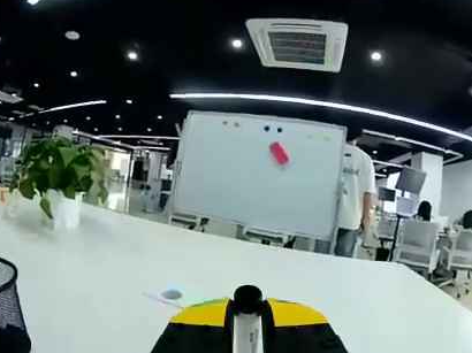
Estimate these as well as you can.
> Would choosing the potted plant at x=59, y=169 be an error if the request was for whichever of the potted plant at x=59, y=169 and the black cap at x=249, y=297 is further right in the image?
Yes
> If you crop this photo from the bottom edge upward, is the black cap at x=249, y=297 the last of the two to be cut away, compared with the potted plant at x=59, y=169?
No
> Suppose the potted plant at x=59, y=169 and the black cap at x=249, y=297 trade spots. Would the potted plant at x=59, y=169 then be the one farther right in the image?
Yes
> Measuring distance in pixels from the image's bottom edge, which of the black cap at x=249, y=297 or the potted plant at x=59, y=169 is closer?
The black cap
